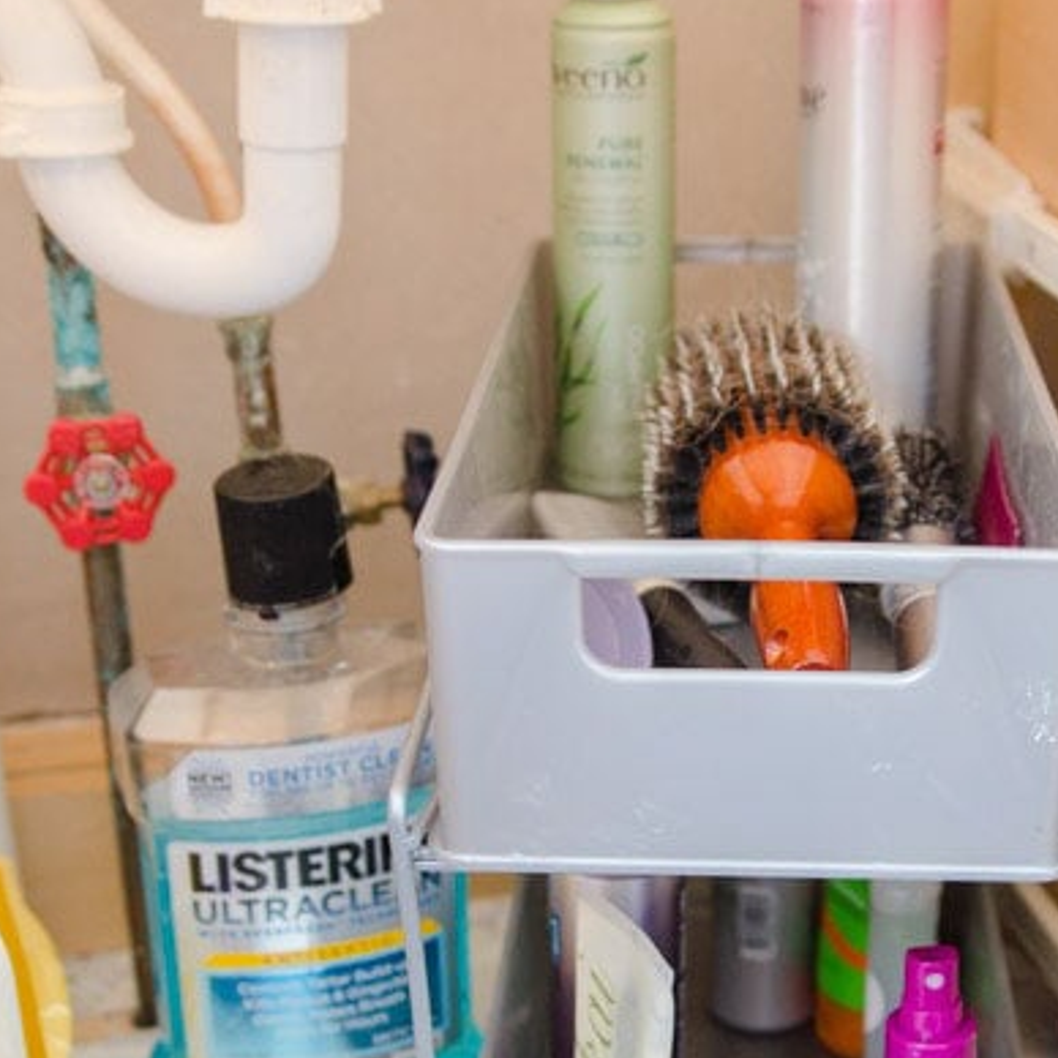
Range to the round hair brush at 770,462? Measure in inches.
around 40.2 inches
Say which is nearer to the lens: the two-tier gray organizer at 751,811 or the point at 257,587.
the two-tier gray organizer at 751,811
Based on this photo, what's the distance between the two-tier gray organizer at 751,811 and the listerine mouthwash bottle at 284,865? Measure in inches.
around 9.7 inches
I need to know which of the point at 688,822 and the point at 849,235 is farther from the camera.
the point at 849,235
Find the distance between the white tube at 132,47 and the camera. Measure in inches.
around 45.3 inches
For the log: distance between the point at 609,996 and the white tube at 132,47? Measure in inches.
around 15.1 inches
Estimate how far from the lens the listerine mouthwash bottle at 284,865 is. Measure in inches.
around 44.7 inches
